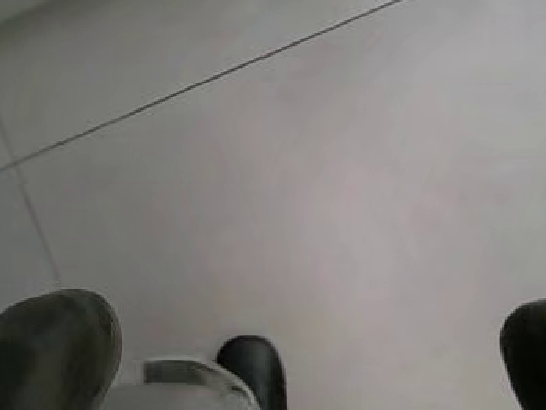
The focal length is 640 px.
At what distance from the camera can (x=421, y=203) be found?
0.580m

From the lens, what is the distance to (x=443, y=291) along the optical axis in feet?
1.879

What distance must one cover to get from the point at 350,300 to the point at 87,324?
497mm

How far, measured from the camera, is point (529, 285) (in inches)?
22.49

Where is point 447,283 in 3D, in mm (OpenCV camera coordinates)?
(158, 72, 573)

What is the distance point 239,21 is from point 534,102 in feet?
0.916

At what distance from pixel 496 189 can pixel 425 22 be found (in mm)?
165

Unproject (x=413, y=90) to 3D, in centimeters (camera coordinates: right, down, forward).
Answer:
(12.8, -10.3, 59.0)

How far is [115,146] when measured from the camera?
1.958 ft

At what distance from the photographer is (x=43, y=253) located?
593 millimetres

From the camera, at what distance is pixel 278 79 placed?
596mm

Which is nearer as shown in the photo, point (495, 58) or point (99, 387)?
point (99, 387)

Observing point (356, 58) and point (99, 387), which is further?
point (356, 58)

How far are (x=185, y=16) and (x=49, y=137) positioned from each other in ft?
0.561

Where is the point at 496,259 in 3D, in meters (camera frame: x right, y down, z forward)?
(0.202, 0.050, 0.574)

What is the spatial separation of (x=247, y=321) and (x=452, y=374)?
0.193m

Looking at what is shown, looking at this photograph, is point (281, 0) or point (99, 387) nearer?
point (99, 387)

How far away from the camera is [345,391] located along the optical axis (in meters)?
0.569

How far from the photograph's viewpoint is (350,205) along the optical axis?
0.582m

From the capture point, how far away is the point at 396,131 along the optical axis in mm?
587

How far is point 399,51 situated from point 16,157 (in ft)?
1.218
